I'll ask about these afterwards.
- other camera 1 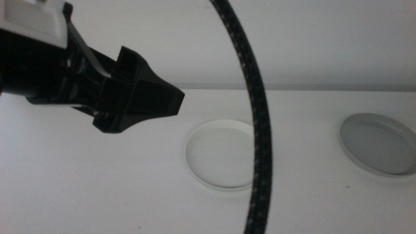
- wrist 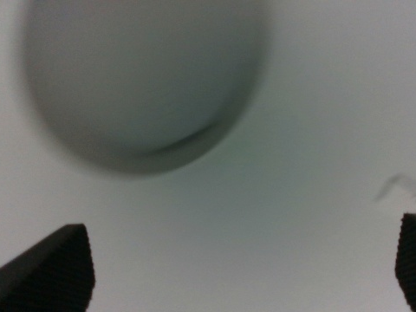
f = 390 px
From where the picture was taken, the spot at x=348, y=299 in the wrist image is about 29.9 cm away.
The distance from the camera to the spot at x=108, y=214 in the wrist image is 32.0 cm.
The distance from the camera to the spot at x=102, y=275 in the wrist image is 32.3 cm.
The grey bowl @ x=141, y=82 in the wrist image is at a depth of 31.4 cm.
